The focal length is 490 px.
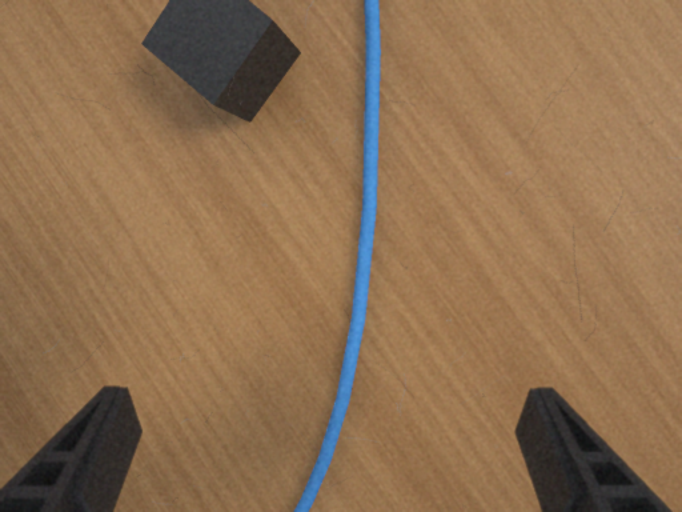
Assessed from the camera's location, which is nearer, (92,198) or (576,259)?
(576,259)

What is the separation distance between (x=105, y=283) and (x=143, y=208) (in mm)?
36

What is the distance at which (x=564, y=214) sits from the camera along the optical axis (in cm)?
16.9

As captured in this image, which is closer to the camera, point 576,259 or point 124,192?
point 576,259

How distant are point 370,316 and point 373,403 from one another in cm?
3.3

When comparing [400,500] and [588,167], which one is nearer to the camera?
[588,167]

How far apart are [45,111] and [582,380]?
233 mm

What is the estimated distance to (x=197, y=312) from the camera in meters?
0.20

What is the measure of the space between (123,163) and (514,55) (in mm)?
153

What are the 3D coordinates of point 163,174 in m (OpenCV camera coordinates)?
(-0.071, -0.033, 0.197)

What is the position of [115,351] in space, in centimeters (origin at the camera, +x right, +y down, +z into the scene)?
(-9.5, 4.0, 20.8)

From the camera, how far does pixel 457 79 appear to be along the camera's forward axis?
172 mm

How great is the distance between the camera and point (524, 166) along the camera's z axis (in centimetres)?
17.0

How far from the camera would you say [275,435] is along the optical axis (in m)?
0.20

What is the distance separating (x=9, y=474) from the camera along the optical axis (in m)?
0.22

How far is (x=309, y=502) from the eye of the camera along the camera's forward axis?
0.19m

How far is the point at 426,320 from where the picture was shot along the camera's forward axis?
7.14 inches
